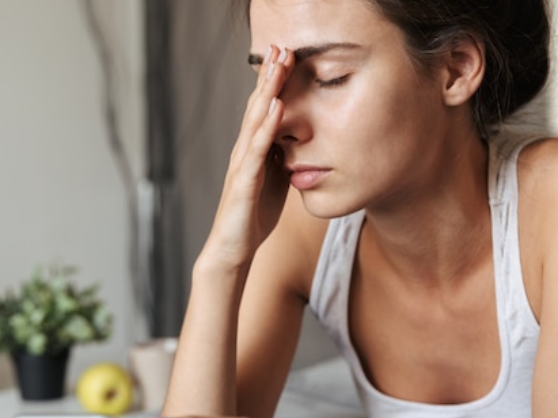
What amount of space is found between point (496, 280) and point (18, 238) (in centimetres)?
257

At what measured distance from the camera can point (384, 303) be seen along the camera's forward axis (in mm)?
1385

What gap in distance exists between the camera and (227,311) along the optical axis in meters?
1.16

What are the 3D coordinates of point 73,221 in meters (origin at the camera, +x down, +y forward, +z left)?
(0.05, 3.80, 0.74)

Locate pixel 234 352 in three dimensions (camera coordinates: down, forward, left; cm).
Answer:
(16, 117, 5)

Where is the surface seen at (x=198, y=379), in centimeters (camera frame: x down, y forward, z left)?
(19, 115, 9)

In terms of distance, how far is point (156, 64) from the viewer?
3.99m

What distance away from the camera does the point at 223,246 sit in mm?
1167

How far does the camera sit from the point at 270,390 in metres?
1.32

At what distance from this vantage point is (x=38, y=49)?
3.63 metres

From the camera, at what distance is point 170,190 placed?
395cm

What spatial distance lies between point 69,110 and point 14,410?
2.00 m

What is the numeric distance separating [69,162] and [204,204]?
0.51m

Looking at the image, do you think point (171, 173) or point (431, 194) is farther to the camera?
point (171, 173)

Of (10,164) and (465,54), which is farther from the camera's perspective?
(10,164)

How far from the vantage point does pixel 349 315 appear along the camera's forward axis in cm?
140

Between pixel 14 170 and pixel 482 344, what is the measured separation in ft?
8.27

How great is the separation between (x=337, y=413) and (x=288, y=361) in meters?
0.24

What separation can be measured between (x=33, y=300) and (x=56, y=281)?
6 cm

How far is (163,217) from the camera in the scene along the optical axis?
12.9 feet
